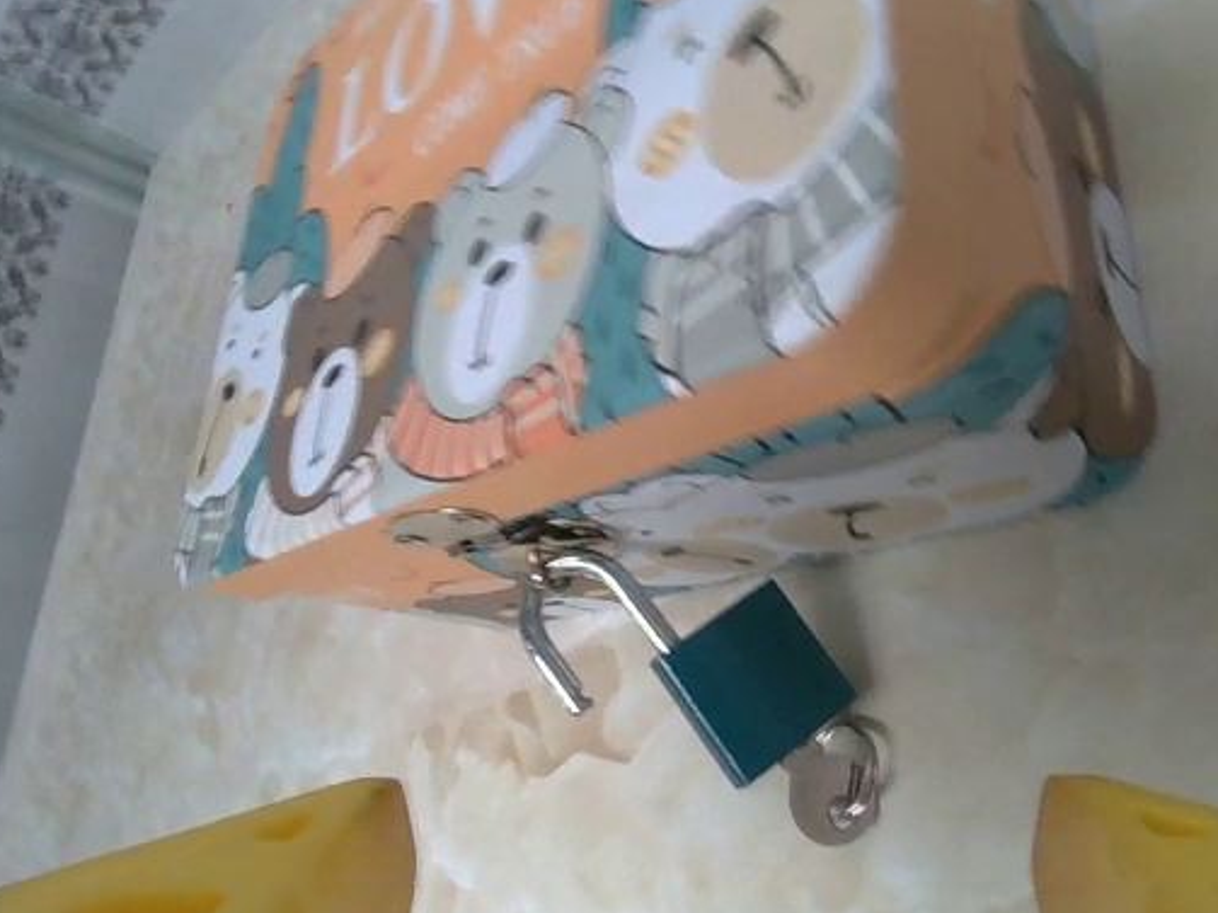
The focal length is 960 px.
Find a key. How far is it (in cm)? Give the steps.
Position in the image: (834, 785)
Endpoints: (835, 720), (835, 846)
Size in pixels = 846 - 720 = 126 px
True size ≈ 2.0 cm
Distance from the camera = focal length · true size / size in pixels = 960 · 2.0 / 126 = 15.2 cm
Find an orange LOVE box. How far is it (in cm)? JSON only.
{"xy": [669, 190], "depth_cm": 10.8}
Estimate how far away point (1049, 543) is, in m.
0.143
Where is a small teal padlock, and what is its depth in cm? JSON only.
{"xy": [756, 686], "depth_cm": 15.0}
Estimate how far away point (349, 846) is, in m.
0.079
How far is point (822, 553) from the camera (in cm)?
16.6
